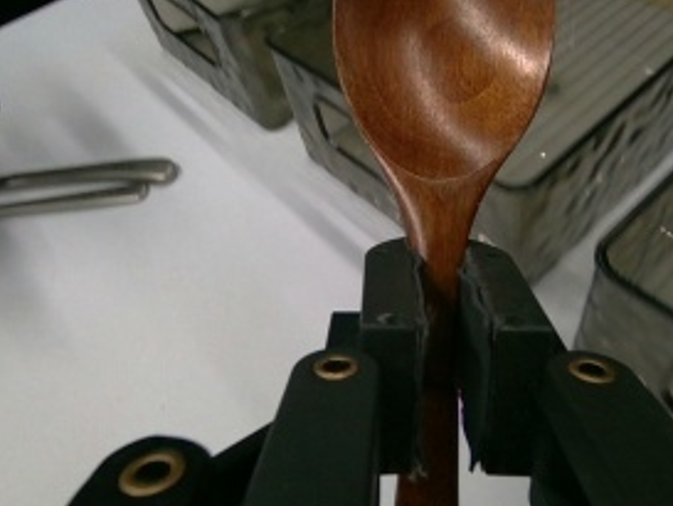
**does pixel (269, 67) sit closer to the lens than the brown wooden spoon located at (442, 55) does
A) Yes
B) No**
B)

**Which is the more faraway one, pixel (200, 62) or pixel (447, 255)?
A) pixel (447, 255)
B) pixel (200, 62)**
B)

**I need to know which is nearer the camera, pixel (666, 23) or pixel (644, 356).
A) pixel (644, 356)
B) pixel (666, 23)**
A)

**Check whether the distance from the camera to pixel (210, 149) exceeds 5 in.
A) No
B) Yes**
B)

